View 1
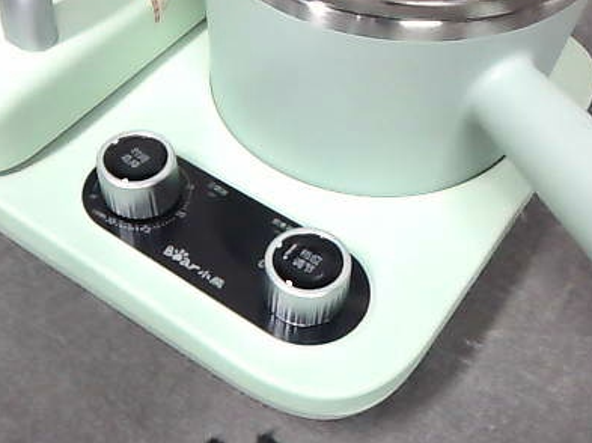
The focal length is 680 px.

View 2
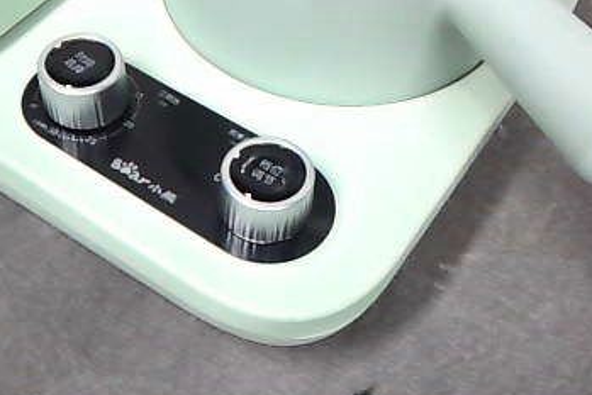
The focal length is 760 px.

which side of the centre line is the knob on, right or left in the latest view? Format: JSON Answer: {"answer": "left"}
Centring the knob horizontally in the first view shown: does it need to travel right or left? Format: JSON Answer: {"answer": "right"}
